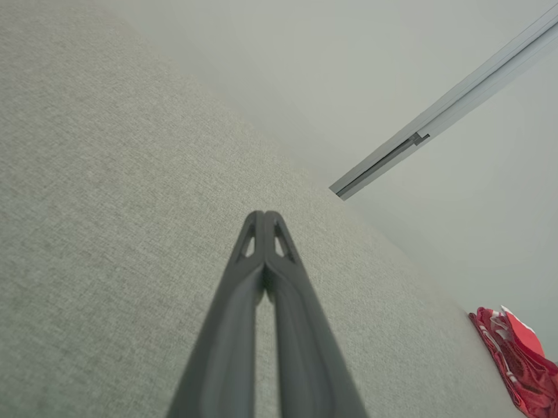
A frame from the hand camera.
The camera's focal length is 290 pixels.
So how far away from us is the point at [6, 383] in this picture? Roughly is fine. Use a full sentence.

In this image, the depth of the point at [6, 383] is roughly 11 cm.

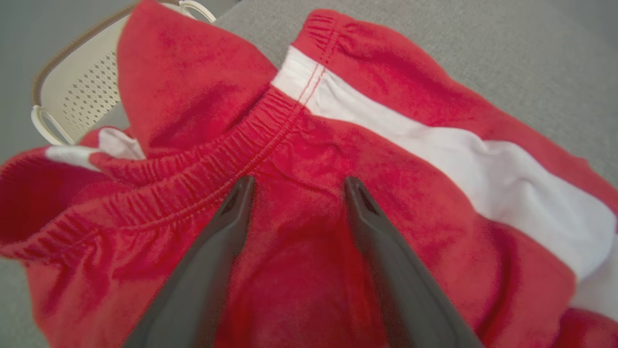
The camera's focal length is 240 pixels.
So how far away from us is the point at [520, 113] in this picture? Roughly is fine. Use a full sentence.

In this image, the depth of the point at [520, 113] is roughly 15 cm.

